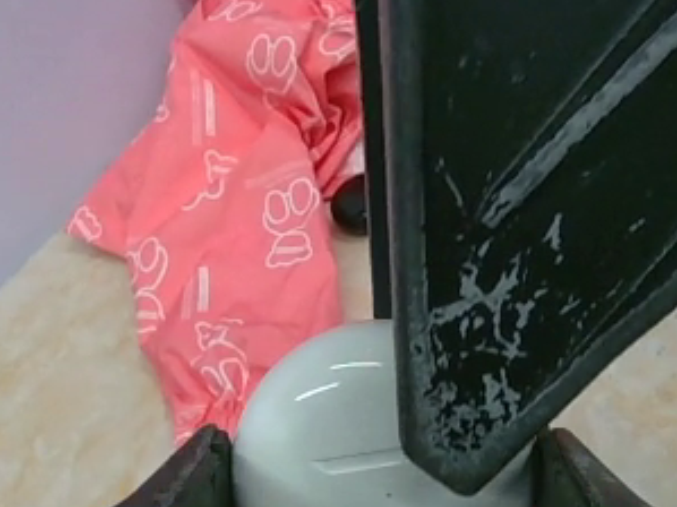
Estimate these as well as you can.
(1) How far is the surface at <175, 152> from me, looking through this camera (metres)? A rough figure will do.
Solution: Maybe 0.61 m.
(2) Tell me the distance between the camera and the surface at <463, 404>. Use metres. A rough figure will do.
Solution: Around 0.11 m.
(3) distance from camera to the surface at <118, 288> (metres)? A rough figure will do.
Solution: Estimated at 0.62 m.
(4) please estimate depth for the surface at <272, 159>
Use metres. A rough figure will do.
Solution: Maybe 0.58 m.
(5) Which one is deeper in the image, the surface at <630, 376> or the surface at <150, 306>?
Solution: The farther one is the surface at <150, 306>.
